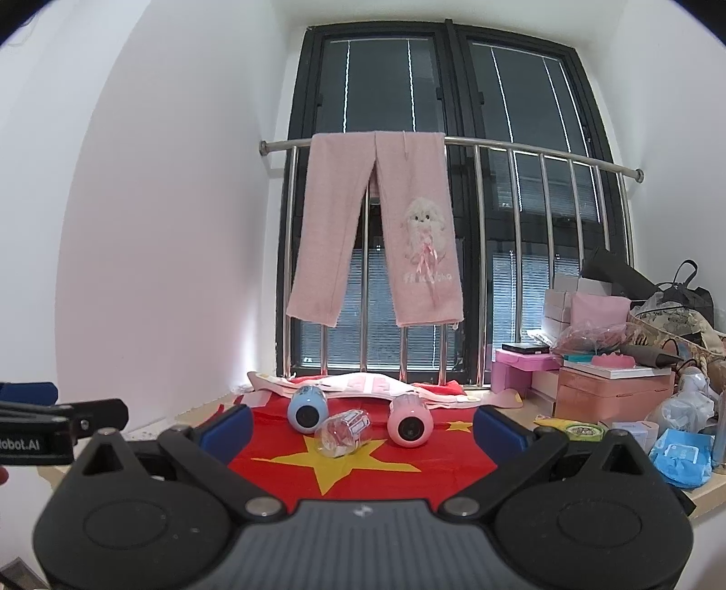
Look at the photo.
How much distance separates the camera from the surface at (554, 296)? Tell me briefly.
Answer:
The depth is 940mm.
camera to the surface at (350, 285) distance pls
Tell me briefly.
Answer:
About 1119mm from the camera.
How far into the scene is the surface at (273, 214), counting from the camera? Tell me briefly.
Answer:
It's roughly 1198mm from the lens.
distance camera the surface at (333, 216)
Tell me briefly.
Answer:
Its depth is about 1011mm.
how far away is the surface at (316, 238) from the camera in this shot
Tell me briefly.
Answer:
The camera is 1008mm from the surface at (316, 238).
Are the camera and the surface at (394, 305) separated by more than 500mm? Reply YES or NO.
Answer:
YES.
